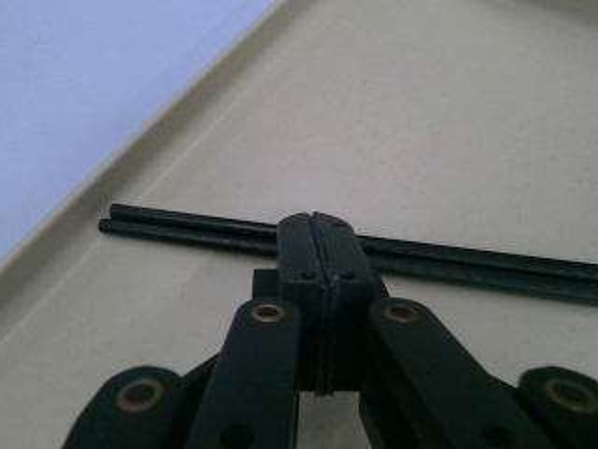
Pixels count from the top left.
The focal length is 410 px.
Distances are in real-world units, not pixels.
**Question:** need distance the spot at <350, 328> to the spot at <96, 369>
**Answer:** Approximately 7.0 centimeters.

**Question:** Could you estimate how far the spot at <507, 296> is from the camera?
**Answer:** 11.3 centimeters from the camera.

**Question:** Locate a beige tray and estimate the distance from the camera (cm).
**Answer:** <479, 103>, 14.0 centimeters

